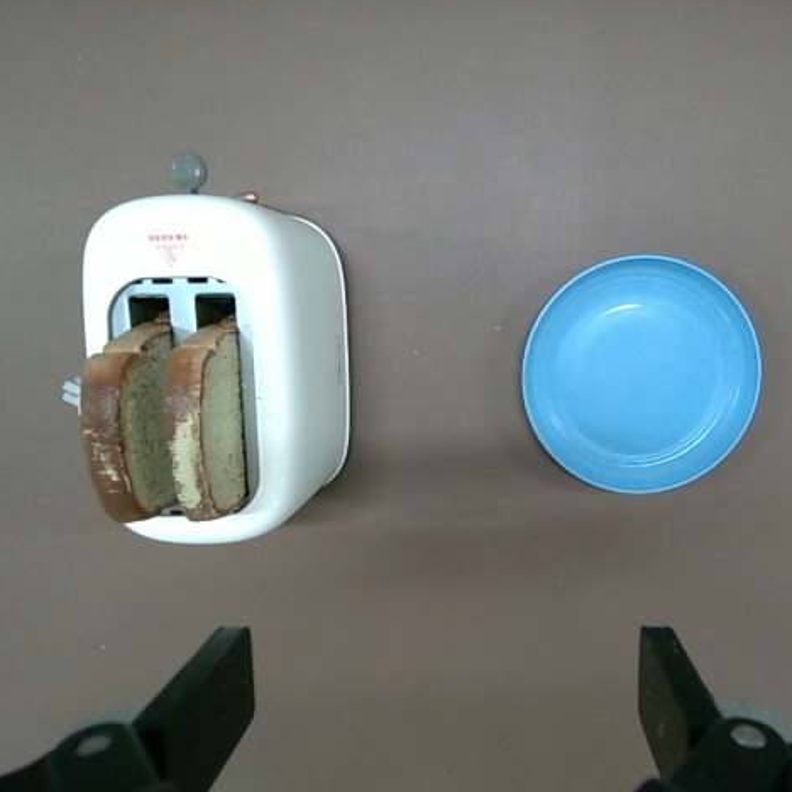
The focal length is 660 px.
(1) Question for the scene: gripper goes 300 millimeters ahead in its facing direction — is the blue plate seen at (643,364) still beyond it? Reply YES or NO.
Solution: YES.
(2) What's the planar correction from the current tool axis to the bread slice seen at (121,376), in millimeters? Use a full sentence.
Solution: The alignment correction needed for the bread slice seen at (121,376) in the end effector's frame is 185 millimeters left and 55 millimeters up.
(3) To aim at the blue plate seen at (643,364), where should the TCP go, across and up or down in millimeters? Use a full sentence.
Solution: Before approaching the blue plate seen at (643,364), the arm must first move 141 millimeters right and 52 millimeters up.
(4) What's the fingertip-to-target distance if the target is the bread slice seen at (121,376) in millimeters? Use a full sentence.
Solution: Measured at the fingertips, my distance to the bread slice seen at (121,376) is 268 millimeters.
